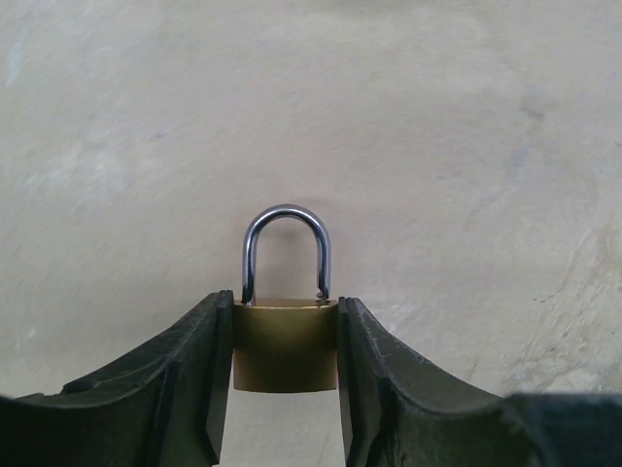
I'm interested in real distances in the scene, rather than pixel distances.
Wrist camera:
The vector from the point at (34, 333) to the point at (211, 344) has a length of 4.4 inches.
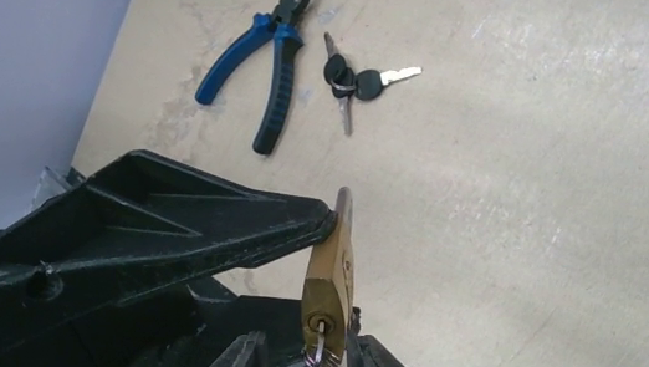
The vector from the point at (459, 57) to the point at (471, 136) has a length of 2.3 inches.
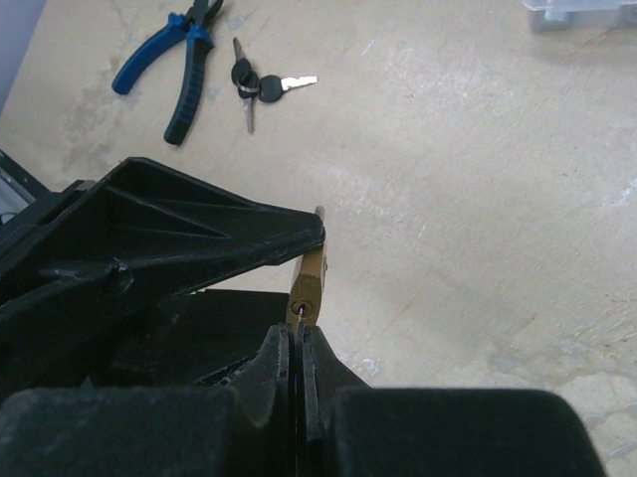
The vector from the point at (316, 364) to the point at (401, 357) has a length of 8.6 inches.
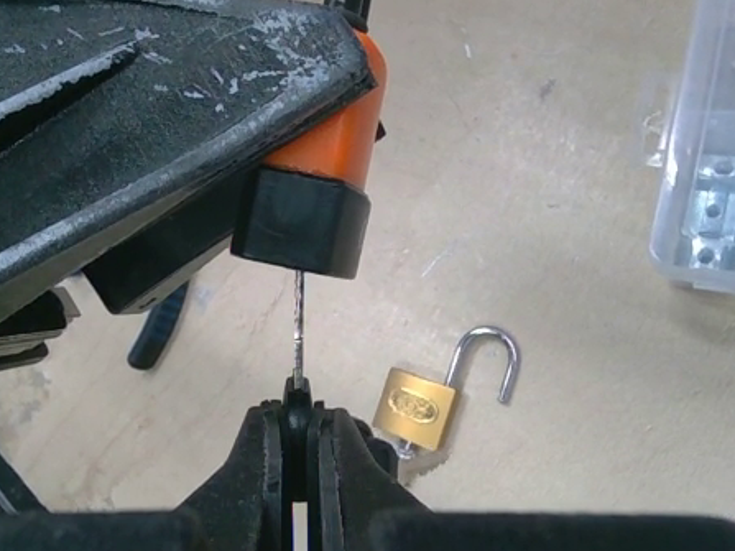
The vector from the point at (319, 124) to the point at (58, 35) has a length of 1.7 inches.
